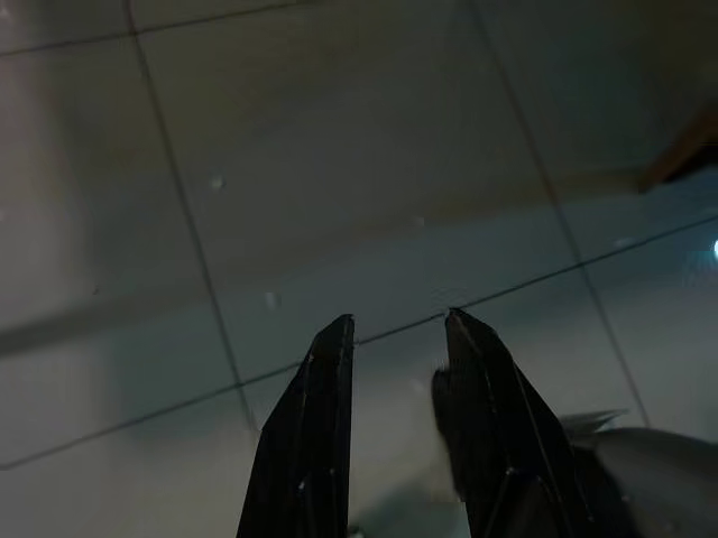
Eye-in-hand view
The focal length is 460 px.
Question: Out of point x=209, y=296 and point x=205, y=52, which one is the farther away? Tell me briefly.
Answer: The more distant is point x=205, y=52.

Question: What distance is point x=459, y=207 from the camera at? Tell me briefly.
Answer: I'd estimate 831 mm.

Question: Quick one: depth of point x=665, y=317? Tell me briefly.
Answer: About 846 mm from the camera.

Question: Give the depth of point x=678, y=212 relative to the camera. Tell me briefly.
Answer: Looks like 891 mm.

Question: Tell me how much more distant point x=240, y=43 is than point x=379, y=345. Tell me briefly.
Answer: Around 110 mm deeper.

